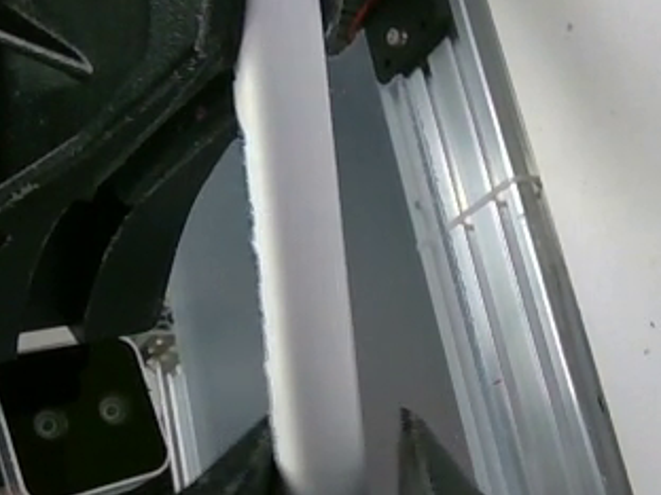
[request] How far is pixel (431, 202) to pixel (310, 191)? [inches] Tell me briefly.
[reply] Best guess: 15.9 inches.
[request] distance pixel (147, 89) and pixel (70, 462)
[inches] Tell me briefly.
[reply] Best guess: 5.4 inches.
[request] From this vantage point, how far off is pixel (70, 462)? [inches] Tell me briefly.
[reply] Depth: 8.7 inches.
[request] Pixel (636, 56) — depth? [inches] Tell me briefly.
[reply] Around 15.2 inches.
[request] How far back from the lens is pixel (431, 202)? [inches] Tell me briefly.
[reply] 20.1 inches from the camera.
